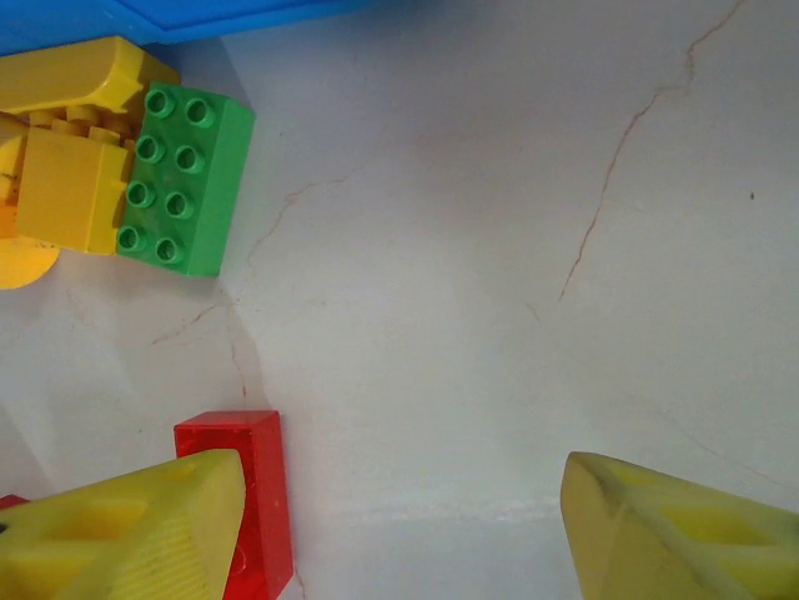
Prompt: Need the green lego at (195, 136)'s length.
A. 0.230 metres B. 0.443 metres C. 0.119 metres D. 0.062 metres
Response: D.

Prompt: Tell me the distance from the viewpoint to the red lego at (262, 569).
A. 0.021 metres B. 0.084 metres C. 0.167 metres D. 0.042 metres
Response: C.

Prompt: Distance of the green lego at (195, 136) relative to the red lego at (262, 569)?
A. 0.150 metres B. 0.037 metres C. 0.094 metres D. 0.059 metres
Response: A.

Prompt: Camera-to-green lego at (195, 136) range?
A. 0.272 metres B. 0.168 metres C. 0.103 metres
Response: B.

